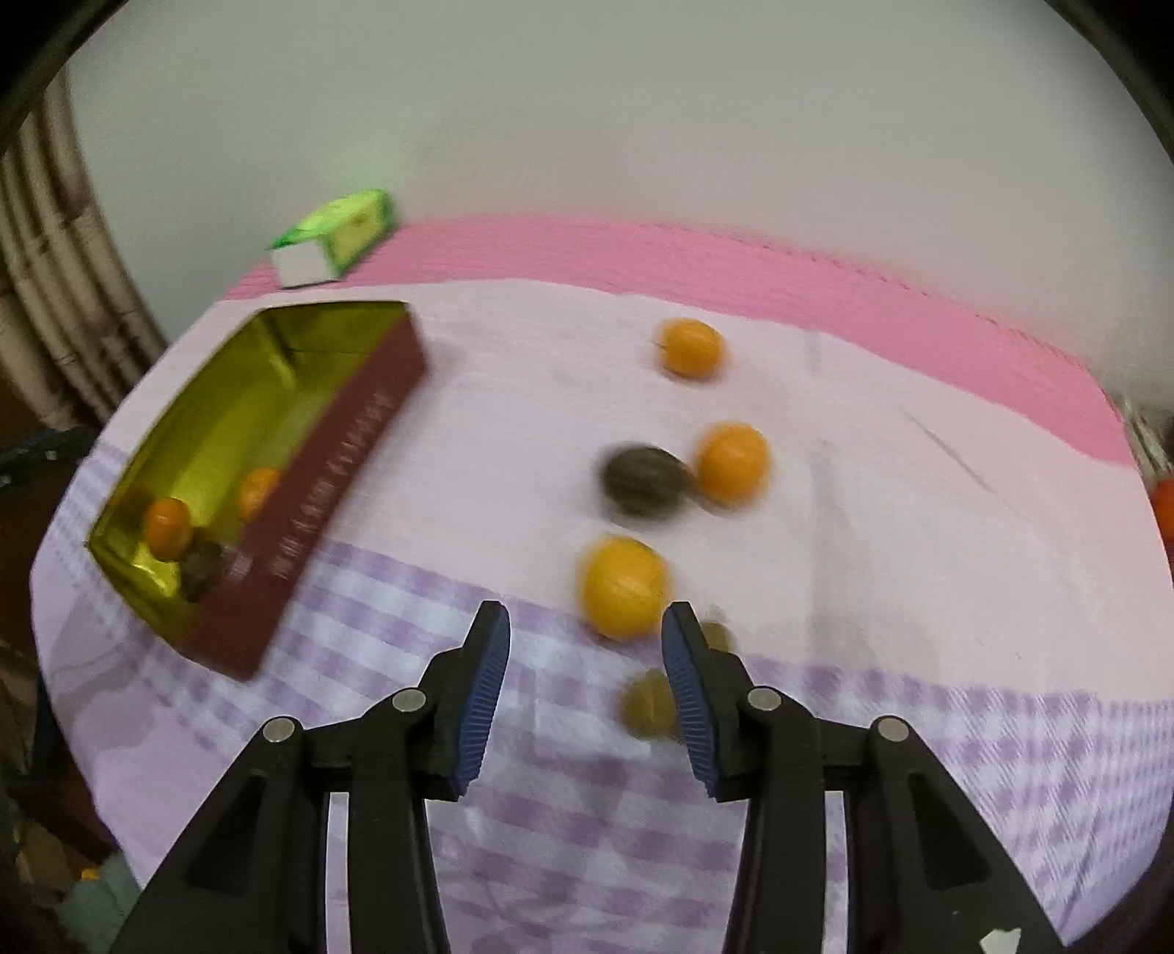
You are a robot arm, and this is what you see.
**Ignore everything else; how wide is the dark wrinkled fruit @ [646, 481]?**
3.8 cm.

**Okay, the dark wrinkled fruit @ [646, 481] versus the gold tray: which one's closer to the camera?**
The dark wrinkled fruit.

